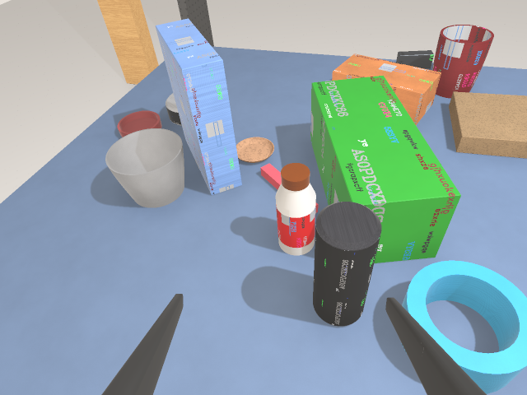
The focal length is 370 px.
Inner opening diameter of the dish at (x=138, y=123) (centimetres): 6.7 centimetres
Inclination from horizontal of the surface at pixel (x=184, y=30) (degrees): 0°
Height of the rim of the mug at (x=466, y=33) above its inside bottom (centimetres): 9.9 centimetres
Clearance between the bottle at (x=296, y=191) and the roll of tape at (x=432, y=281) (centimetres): 11.8 centimetres
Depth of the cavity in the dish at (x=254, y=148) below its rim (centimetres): 0.7 centimetres
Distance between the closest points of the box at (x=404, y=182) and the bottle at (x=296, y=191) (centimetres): 2.8 centimetres
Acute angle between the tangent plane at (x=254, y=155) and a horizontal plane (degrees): 0°
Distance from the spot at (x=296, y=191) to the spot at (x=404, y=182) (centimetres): 11.0 centimetres
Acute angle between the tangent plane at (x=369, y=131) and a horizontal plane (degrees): 0°
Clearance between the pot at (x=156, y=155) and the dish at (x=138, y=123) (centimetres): 9.4 centimetres
